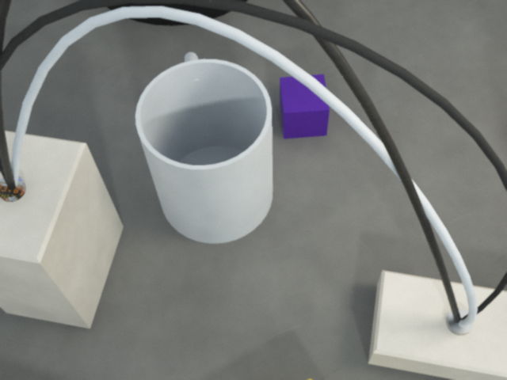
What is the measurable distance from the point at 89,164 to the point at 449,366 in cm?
26.9

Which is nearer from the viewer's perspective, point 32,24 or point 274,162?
point 32,24

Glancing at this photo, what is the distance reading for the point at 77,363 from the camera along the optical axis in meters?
0.47

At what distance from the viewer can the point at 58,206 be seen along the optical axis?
40.0 centimetres

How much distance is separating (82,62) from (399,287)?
13.78 inches

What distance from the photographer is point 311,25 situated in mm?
220

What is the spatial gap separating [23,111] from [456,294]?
0.30 metres

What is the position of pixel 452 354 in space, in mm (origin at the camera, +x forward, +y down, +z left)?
(439, 108, -131)

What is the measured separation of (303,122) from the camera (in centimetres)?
54.5

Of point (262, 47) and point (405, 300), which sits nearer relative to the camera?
point (262, 47)

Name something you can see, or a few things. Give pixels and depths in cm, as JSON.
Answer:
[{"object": "cube", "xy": [302, 109], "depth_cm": 53.4}]

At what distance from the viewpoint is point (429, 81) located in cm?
58.9

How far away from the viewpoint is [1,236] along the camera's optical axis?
39.0 cm

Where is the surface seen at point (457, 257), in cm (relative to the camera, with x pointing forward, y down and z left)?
(36.0, 3.6, -11.0)

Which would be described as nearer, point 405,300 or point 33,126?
point 405,300

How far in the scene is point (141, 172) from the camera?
21.75 inches

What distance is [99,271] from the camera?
0.49m

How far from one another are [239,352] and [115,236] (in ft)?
0.42
